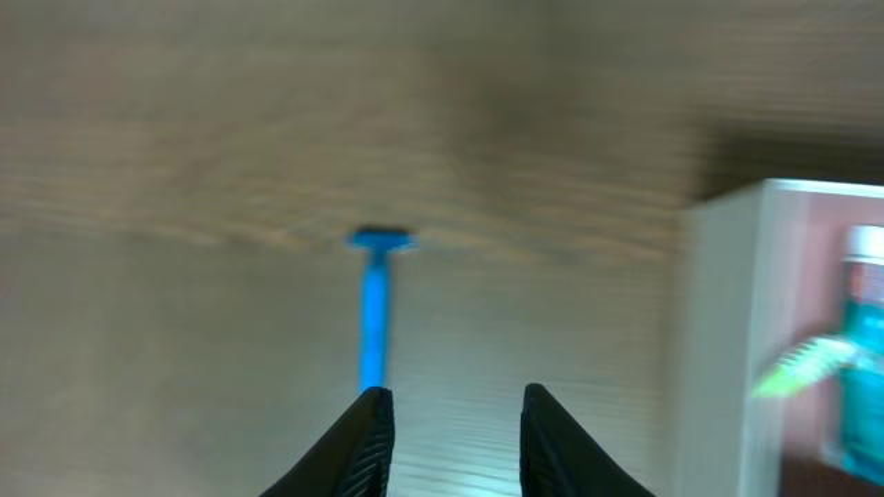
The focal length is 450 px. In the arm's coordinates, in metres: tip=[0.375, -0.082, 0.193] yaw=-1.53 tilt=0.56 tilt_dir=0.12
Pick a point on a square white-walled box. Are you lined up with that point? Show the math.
Square white-walled box: at (768, 232)
Spot straight below the gripper: (458, 331)
Offset right in the image ≈ 0.144 m
Offset up in the image ≈ 0.053 m
Image right, in the arm's axes = (cos(yaw), sin(yaw)) = (cos(-1.53), sin(-1.53)) = (0.041, -0.999)
Image up, in the arm's axes = (-sin(yaw), cos(yaw)) = (0.999, 0.041)
Move = offset right × image right + offset up × image up = 0.144 × (0.041, -0.999) + 0.053 × (0.999, 0.041) = (0.059, -0.142) m
New position = tip + move = (0.375, -0.082) + (0.059, -0.142) = (0.434, -0.224) m
Distance to move = √(0.059² + (-0.142)²) = 0.154 m
Lined up (within 0.02 m)? 0.154 ≥ 0.02, so no
